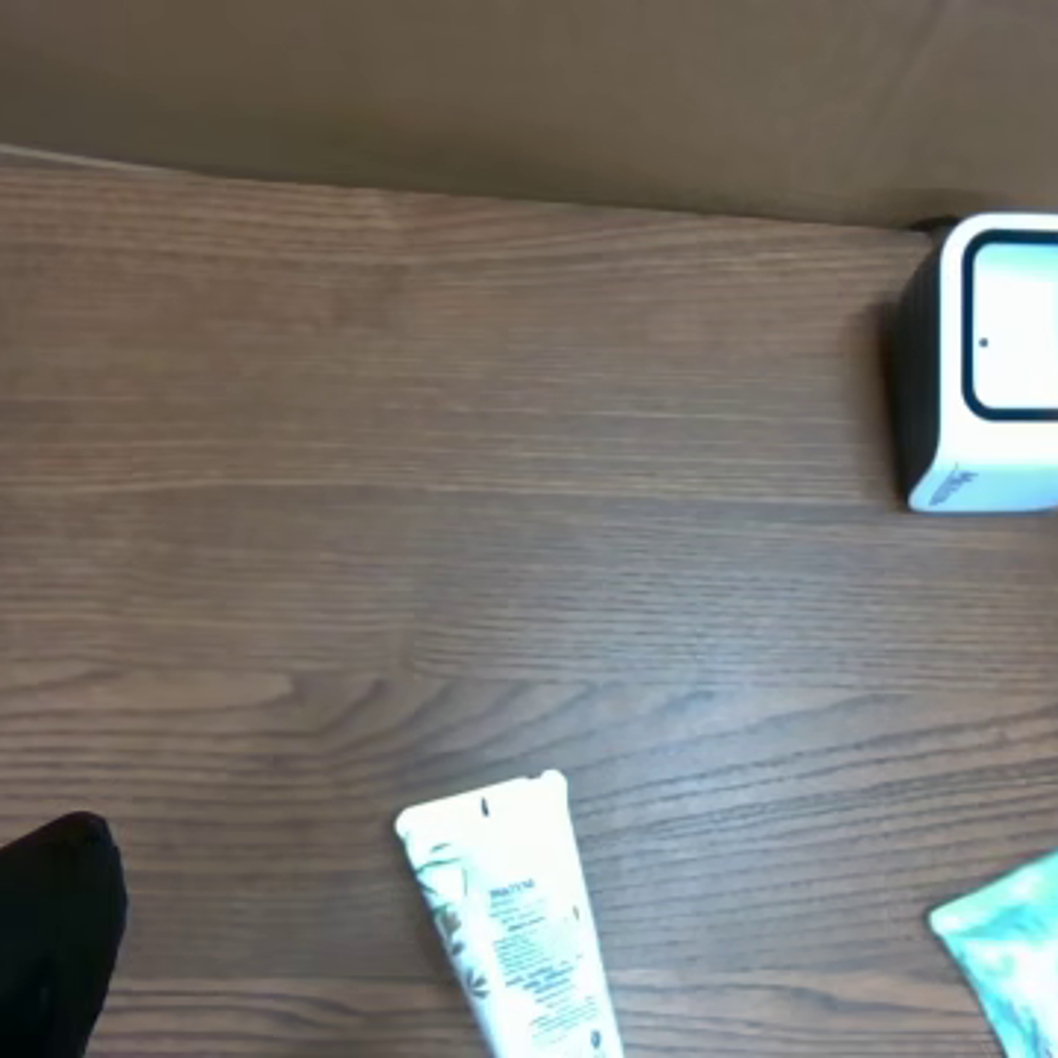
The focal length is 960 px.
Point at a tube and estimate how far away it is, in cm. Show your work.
Position in the image: (489, 839)
Edge pixels: (443, 943), (590, 912)
Size in pixels = sqrt((590 - 443)^2 + (943 - 912)^2) = 150 px
True size ≈ 6.0 cm
Depth = focal length * true size / size in pixels = 960 * 6.0 / 150 = 38.4 cm
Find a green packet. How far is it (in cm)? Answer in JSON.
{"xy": [1030, 930], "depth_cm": 41.8}
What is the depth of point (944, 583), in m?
0.47
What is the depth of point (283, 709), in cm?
41.5
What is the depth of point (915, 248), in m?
0.52
